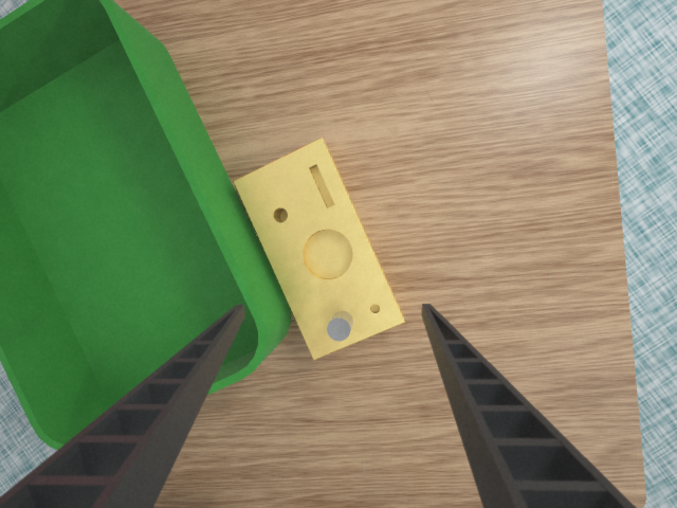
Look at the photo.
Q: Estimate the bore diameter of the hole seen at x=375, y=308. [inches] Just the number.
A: 0.2
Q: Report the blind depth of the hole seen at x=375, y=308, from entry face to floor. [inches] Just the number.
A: 0.2
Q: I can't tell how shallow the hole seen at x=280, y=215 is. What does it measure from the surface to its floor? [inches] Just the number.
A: 0.6
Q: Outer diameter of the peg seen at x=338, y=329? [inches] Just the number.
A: 0.5
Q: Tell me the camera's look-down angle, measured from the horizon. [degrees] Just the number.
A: 83
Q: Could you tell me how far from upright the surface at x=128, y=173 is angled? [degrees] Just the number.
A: 90
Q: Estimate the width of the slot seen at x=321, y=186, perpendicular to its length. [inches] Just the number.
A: 0.2
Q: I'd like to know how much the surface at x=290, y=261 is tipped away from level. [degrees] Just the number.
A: 0
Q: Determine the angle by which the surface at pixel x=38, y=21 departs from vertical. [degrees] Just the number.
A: 0
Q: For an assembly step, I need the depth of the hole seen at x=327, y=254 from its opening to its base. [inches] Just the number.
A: 0.3
